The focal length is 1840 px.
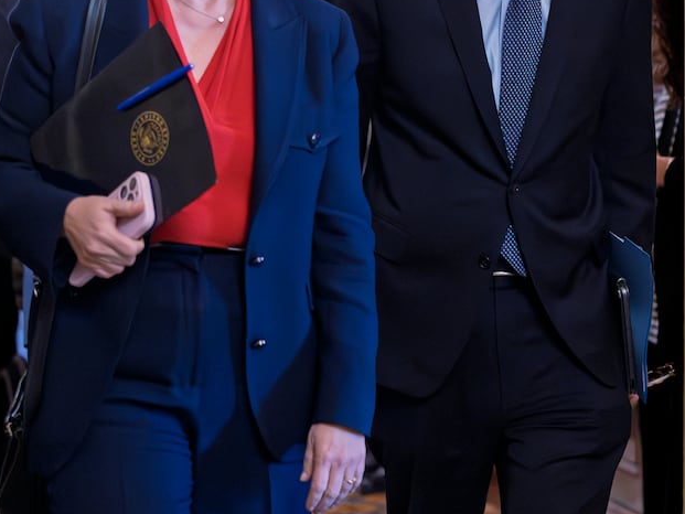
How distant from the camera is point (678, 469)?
4.29m

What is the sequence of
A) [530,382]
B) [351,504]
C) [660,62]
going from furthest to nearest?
[351,504], [660,62], [530,382]

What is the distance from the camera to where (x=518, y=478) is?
296 centimetres

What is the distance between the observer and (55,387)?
2435mm

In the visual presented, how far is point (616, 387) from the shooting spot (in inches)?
118

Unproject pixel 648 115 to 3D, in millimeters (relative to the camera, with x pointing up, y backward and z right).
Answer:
(236, -3070, 509)

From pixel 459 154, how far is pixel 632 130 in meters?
0.32

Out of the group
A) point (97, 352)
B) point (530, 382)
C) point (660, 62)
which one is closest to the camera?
point (97, 352)

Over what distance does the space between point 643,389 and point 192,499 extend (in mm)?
897

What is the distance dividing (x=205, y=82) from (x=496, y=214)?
23.5 inches

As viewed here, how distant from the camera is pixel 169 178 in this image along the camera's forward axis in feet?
7.83

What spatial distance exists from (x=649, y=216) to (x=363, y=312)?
695 mm

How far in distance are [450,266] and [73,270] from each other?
725 mm

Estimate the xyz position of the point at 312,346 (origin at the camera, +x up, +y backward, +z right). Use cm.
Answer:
(-12, -257, -4)

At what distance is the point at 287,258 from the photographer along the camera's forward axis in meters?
2.50

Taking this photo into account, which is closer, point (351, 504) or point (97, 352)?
point (97, 352)

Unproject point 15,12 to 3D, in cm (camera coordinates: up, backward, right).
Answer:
(34, -252, -45)

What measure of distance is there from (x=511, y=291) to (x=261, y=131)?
62 centimetres

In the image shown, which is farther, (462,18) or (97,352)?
(462,18)

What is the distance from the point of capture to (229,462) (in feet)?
8.21

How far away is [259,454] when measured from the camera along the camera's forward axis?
252 centimetres

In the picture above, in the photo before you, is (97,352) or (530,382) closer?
(97,352)

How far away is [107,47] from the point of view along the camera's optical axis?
2.51 metres
